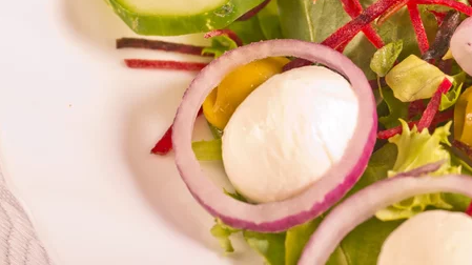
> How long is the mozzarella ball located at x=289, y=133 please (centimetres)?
2.7 centimetres
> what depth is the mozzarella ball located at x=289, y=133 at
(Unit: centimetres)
16.9 centimetres
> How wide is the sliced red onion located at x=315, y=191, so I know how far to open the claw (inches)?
1.5 inches
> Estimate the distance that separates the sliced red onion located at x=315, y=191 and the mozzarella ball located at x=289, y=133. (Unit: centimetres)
1.1 centimetres
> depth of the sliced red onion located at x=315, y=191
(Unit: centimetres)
16.6 centimetres
